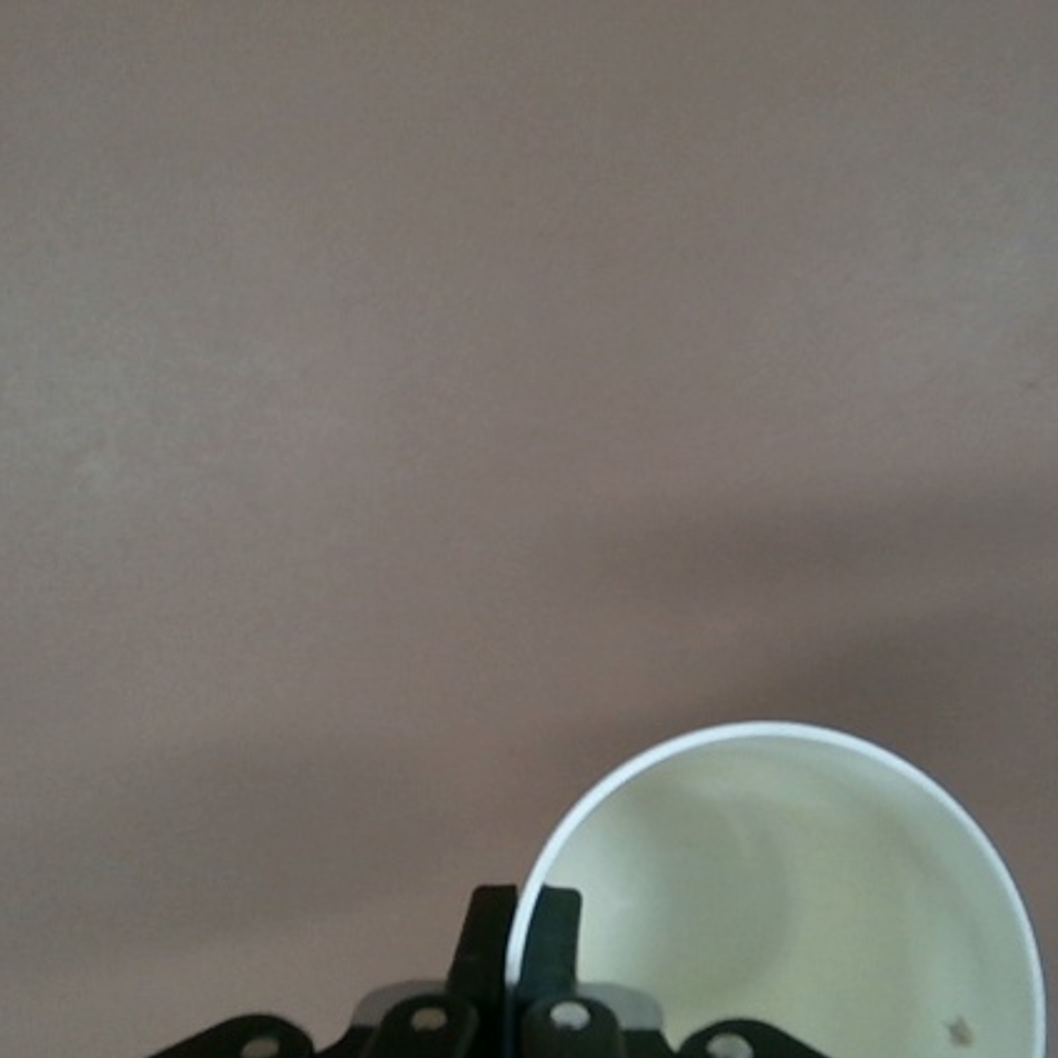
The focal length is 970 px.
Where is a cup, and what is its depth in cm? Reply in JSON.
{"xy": [779, 874], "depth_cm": 20.3}
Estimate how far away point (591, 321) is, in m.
0.34
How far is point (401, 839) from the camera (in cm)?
36.4
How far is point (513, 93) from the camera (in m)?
0.33
